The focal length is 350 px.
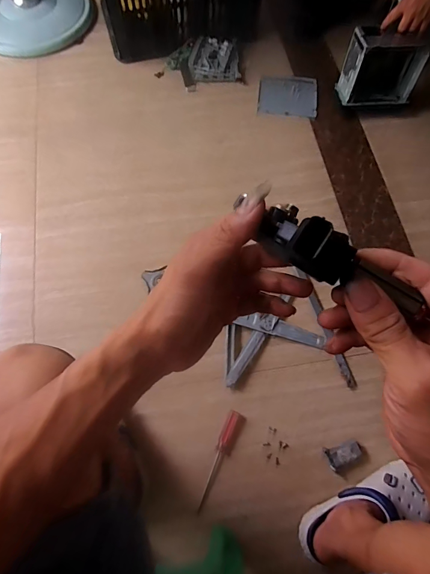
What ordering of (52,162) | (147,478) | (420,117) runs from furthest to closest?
(420,117) → (52,162) → (147,478)

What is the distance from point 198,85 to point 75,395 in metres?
1.117

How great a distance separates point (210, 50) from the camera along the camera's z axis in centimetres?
108.9

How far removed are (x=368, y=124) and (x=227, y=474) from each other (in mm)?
1145

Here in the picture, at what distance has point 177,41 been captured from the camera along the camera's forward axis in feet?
3.684

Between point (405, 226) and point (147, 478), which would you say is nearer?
point (147, 478)

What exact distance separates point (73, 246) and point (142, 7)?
730 millimetres

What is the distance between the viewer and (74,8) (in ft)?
3.997

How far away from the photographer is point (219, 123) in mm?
1077

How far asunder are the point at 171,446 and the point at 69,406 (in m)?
0.541

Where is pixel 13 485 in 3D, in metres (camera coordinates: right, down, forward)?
(-0.133, 0.131, 0.230)

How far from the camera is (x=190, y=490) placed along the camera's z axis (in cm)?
69.8

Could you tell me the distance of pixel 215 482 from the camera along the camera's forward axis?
2.321 feet

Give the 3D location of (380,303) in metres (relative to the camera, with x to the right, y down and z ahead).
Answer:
(0.095, 0.009, 0.199)

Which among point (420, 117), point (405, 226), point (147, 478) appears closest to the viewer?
point (147, 478)

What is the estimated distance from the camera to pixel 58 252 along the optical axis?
2.992 feet

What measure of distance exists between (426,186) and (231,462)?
95.1 centimetres

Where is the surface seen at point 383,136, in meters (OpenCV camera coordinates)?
(0.555, -0.495, 1.148)

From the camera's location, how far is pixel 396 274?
212 millimetres

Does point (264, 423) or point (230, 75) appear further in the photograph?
point (230, 75)

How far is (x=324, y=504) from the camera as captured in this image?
2.196 feet
